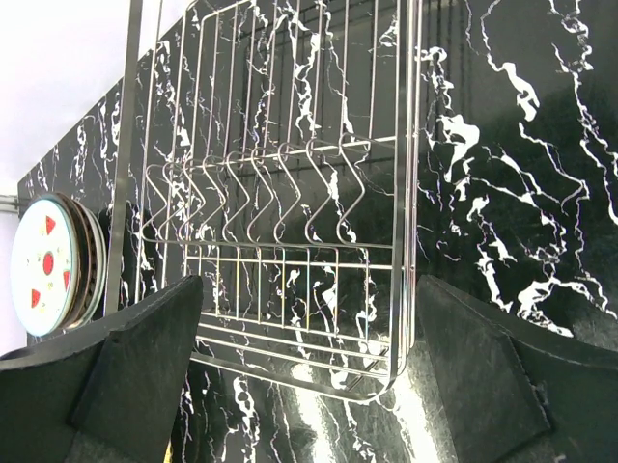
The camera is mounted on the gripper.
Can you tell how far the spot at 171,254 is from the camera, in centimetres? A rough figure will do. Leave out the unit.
51
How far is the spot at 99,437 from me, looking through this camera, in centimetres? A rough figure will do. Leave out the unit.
8
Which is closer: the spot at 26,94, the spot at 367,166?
spot at 367,166
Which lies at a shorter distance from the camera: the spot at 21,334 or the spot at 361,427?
spot at 361,427
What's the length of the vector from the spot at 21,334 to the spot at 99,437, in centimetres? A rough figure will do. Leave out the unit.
93
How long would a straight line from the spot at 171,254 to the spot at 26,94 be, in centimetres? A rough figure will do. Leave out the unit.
37
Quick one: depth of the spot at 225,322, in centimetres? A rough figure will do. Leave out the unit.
44
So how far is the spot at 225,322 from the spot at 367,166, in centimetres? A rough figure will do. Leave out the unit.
24
